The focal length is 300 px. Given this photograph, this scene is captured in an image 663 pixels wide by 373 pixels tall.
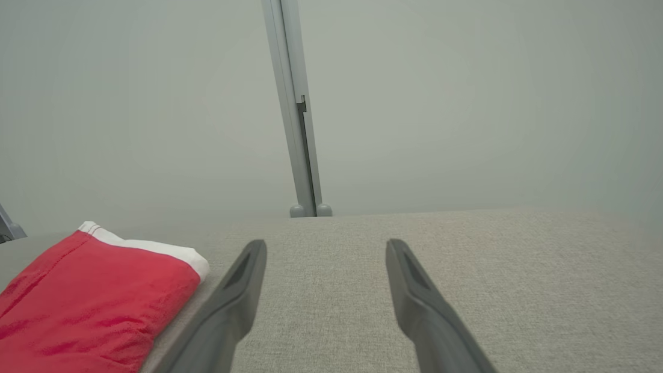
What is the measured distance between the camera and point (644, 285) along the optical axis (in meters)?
0.244

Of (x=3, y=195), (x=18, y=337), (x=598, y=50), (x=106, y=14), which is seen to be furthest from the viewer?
(x=3, y=195)

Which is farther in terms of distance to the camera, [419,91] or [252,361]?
[419,91]

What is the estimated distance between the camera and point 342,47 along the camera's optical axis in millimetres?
621

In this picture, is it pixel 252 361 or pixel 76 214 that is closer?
pixel 252 361

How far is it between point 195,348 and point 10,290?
12.00 inches

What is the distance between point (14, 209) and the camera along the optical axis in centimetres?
87.0

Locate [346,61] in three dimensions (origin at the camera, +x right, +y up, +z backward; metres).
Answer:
(0.029, 0.249, -0.630)

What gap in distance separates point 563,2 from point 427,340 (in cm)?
71.0

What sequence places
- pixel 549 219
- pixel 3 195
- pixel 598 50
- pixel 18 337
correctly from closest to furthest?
pixel 18 337 → pixel 549 219 → pixel 598 50 → pixel 3 195

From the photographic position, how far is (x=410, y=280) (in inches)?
3.35

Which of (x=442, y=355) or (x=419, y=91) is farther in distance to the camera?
(x=419, y=91)

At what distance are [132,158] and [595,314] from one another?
3.029 ft

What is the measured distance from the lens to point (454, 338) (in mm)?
66

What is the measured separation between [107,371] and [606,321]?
0.362 meters

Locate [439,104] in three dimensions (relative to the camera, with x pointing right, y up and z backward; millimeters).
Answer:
(220, 165, -639)

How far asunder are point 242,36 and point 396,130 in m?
0.372

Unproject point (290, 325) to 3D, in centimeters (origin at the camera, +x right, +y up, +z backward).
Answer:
(-3.3, -11.3, -22.8)

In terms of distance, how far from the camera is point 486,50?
59.3cm

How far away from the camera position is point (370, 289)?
0.859 ft

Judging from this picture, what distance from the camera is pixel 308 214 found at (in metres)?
0.780

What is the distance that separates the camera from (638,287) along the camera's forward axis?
241mm

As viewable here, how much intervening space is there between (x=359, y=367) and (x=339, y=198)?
569 mm
